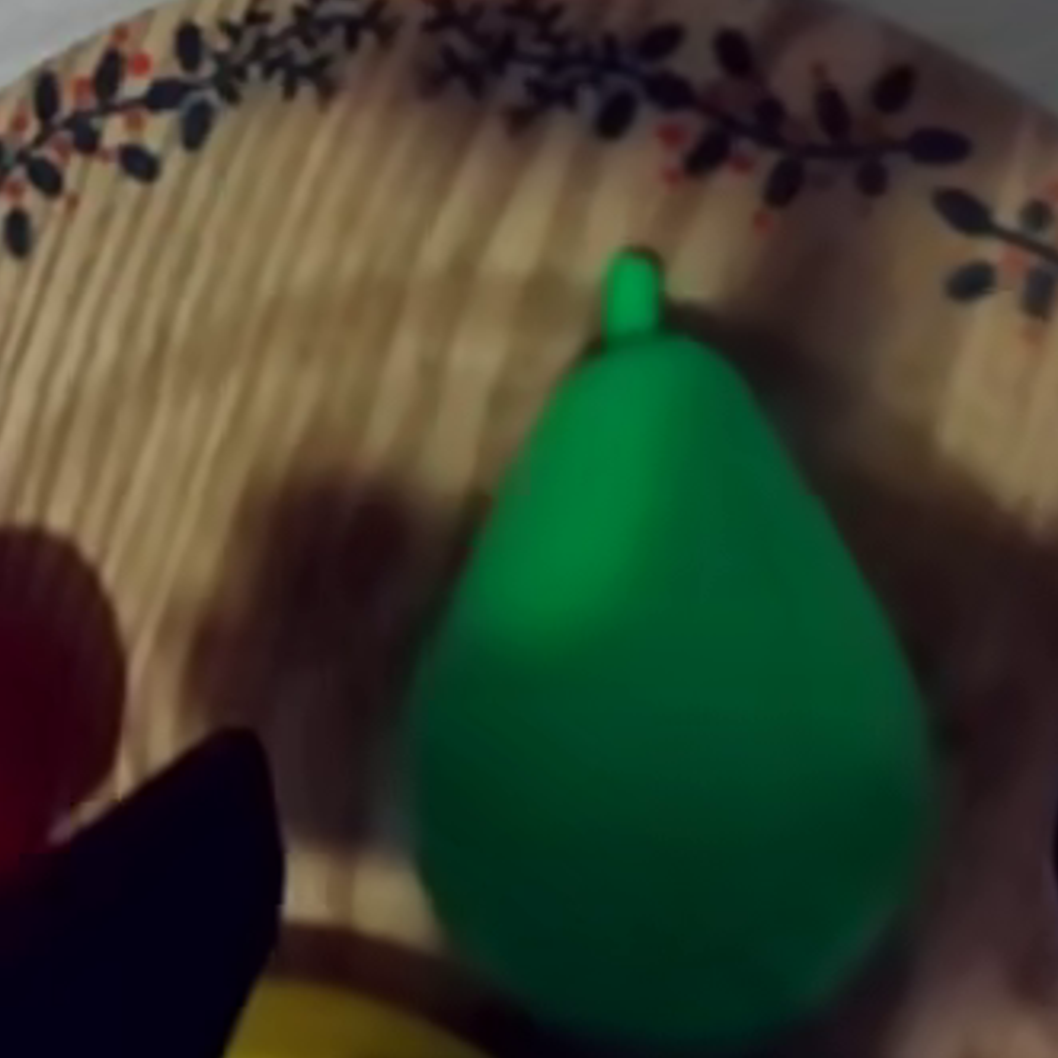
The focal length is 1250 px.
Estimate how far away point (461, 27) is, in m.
0.161
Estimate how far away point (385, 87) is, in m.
0.161
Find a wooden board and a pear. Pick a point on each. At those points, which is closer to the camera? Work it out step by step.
Wooden board: pixel (209, 282), depth ≈ 16.4 cm
Pear: pixel (672, 800), depth ≈ 12.5 cm
Comparison: 12.5 < 16.4
Closer to the camera: pear
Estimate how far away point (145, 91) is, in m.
0.159
